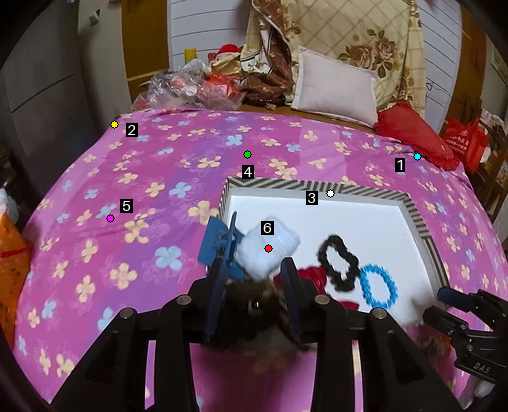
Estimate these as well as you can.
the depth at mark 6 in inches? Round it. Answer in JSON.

{"estimate_in": 7}

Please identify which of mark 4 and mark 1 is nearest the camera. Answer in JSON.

{"estimate": "mark 4"}

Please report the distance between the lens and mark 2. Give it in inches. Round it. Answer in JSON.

{"estimate_in": 19}

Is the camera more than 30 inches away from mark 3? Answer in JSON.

{"estimate": false}

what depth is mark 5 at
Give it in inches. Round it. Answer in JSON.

{"estimate_in": 10}

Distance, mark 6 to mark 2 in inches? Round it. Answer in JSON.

{"estimate_in": 27}

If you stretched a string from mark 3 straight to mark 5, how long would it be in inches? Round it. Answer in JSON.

{"estimate_in": 15}

